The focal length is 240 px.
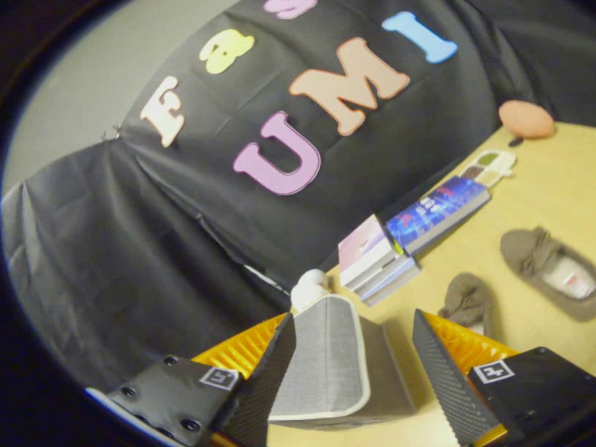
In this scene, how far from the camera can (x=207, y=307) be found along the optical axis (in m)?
0.823

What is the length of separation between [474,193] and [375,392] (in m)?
0.531

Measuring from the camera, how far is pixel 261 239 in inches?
42.62

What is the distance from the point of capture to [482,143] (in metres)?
0.673

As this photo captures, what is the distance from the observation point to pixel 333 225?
3.252 feet

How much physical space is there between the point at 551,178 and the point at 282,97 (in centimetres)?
91.2

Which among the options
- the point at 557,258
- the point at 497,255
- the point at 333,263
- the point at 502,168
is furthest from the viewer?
the point at 333,263

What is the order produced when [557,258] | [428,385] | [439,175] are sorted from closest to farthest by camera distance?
[557,258] < [428,385] < [439,175]

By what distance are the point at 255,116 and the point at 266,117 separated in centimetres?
5.1

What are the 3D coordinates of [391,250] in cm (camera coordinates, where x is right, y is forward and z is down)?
(20.4, 49.1, 6.8)

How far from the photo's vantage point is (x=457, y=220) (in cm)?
46.0

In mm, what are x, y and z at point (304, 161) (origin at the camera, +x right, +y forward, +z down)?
(18, 892, -270)

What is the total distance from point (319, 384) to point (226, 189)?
936 mm

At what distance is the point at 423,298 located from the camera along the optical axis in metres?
0.417

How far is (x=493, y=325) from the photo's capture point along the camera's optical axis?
0.236 metres

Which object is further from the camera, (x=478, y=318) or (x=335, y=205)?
(x=335, y=205)

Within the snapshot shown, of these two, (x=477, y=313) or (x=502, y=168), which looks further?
(x=502, y=168)

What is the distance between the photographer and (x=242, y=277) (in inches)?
41.82

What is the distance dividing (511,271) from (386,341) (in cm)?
28.1

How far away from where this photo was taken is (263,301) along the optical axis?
1.038 m

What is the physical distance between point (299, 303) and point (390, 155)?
2.231 feet

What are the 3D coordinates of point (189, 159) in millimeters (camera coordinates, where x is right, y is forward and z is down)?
(-515, 984, -323)
